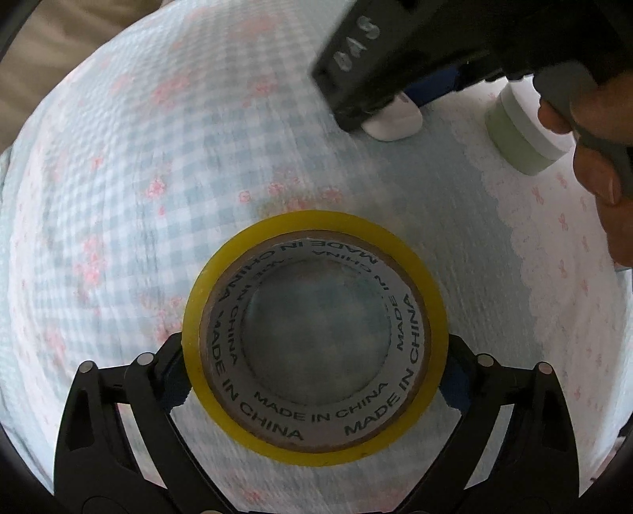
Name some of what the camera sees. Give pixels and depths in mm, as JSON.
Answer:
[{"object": "checked bedspread", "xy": [158, 197], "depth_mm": 136}]

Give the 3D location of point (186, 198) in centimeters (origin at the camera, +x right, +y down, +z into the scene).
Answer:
(-8.1, -2.9, 13.5)

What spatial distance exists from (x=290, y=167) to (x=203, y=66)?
0.16 metres

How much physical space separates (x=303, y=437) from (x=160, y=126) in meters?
0.22

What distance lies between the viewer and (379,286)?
10.6 cm

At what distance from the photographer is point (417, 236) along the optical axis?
0.411 ft

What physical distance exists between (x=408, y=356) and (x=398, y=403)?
0.071 ft

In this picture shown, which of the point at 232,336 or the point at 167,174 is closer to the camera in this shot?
the point at 232,336

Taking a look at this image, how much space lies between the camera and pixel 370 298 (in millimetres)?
119

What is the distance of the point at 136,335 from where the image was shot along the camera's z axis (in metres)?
0.12

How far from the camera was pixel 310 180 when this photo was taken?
134 millimetres

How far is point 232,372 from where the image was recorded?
0.09m

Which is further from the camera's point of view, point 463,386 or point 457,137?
point 457,137

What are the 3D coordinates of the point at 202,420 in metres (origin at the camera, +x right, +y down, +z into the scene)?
(-0.067, 0.104, 0.104)

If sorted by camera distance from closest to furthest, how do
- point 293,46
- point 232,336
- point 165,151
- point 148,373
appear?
point 148,373 < point 232,336 < point 165,151 < point 293,46

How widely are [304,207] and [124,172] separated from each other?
0.15 m

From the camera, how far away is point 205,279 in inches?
3.34

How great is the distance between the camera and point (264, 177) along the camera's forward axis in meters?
0.14
